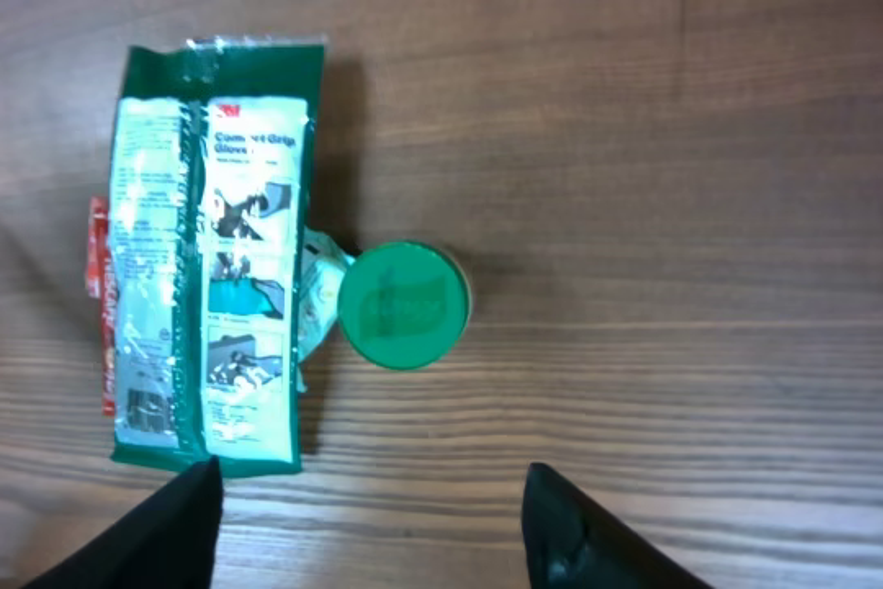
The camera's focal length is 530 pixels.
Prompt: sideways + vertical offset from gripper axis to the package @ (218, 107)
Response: Shift 95 millimeters to the left and 40 millimeters up.

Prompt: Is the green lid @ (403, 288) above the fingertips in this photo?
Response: Yes.

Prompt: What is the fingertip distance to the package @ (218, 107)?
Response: The gap is 287 millimeters.

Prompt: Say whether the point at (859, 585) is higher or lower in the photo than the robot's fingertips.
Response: The point at (859, 585) is lower in the photo.

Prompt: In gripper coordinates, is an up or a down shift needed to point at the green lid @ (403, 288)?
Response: You'd move down.

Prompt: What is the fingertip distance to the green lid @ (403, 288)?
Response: The gap is 178 millimeters.

